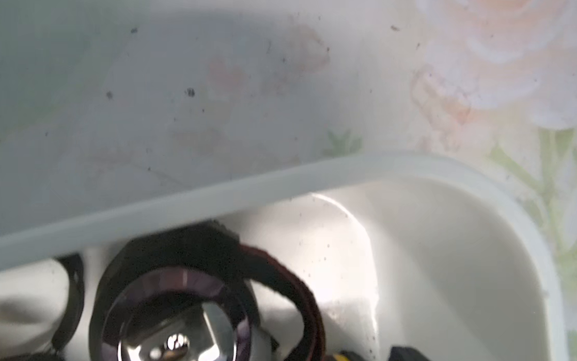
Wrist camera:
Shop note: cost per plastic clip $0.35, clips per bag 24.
- What depth would a depth sensor at the camera report for the headlamp near 177,353? No need to be exact.
- 102 millimetres
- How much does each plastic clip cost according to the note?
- Each plastic clip costs $0.35.
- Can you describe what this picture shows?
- A white container holding a round, shiny, dark-rimmed object with a dark strap sits on a light surface printed with flowers and leaves.
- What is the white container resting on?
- The white container is on a pale surface with a floral pattern.
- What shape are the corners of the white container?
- Rounded
